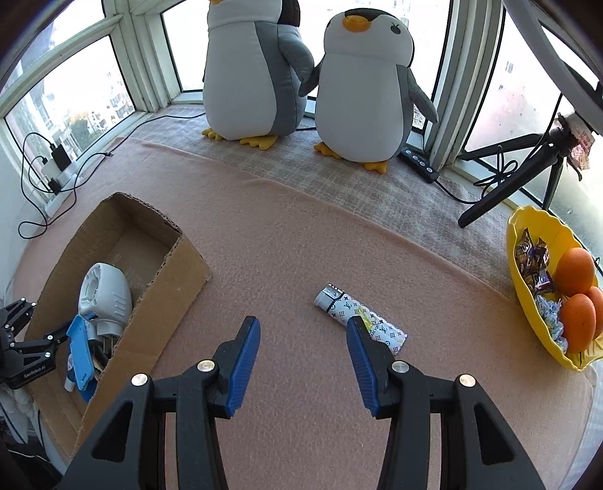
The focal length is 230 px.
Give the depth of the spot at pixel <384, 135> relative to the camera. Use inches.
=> 9.1 inches
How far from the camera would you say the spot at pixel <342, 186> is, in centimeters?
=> 26.6 centimeters
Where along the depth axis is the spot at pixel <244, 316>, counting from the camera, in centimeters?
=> 19.2 centimeters
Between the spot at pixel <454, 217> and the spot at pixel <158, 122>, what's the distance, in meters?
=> 0.650 meters
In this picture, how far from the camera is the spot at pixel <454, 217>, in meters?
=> 0.239 meters
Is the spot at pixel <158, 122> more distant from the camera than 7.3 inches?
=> yes
